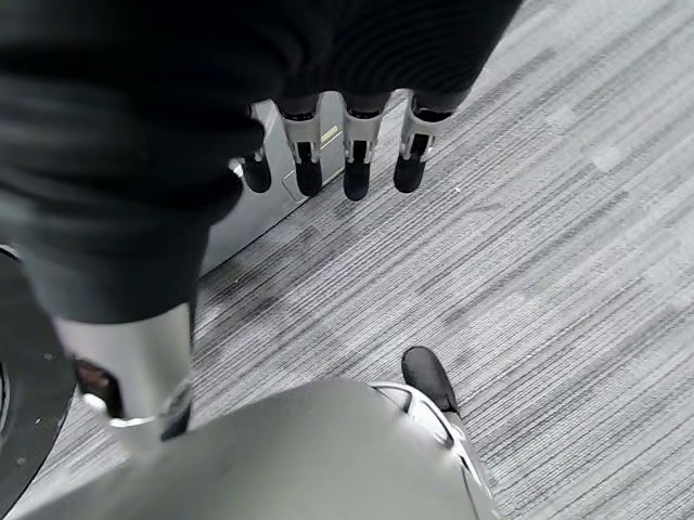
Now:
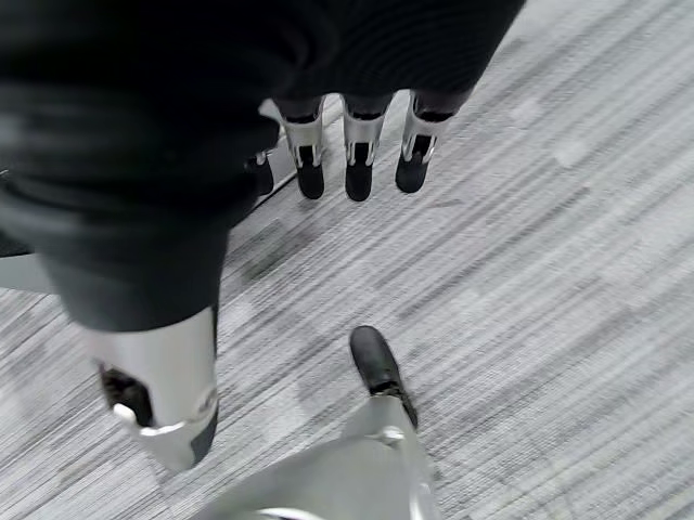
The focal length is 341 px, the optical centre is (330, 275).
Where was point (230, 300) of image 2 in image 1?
[265, 308]
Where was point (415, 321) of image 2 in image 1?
[461, 326]
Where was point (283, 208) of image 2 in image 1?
[317, 214]
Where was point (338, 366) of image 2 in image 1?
[383, 374]
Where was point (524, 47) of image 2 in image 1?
[555, 56]
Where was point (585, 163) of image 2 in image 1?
[621, 167]
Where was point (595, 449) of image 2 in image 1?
[648, 448]
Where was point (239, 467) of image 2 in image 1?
hidden
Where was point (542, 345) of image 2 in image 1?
[591, 346]
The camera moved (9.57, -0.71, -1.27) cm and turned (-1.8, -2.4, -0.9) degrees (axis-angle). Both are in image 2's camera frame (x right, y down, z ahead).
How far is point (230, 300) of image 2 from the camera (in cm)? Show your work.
Match in image 1: (265, 308)
Lens distortion: small
Without the rotation = (265, 308) rotated by (1.8, 2.4, 0.9) degrees = (279, 296)
Disparity in x = 279 - 230 = 49 px
Pixels from centre = 279 - 330 = -51 px
Depth = (focal length · move right - pixels from centre · move ahead) / disparity = (341 · 9.57 - (-51) · (-1.27)) / 49 = (3263.37 - 64.77) / 49 = 3198.6 / 49 = 65.3 cm
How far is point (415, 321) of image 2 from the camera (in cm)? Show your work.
Match in image 1: (461, 326)
Lens distortion: small
Without the rotation = (461, 326) rotated by (1.8, 2.4, 0.9) degrees = (476, 318)
Disparity in x = 476 - 415 = 61 px
Pixels from centre = 476 - 330 = 146 px
Depth = (focal length · move right - pixels from centre · move ahead) / disparity = (341 · 9.57 - 146 · (-1.27)) / 61 = (3263.37 - (-185.42)) / 61 = 3448.79 / 61 = 56.5 cm
